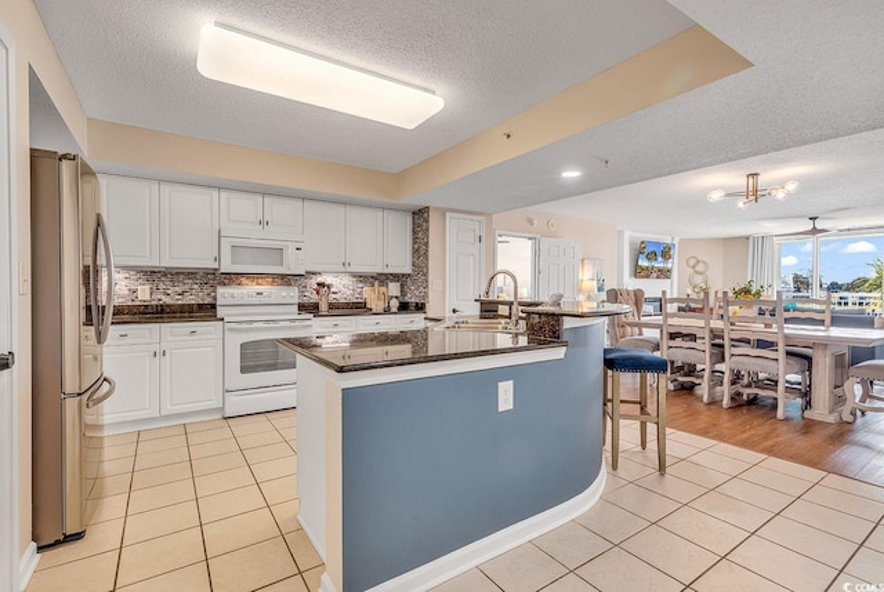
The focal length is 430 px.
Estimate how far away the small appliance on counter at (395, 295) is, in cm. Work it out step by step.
Edge pixels: (394, 281), (394, 312)
True size ≈ 37.4 cm
Size in pixels = 312 - 281 = 31 px
Depth = focal length × true size / size in pixels = 430 × 37.4 / 31 = 518.8 cm
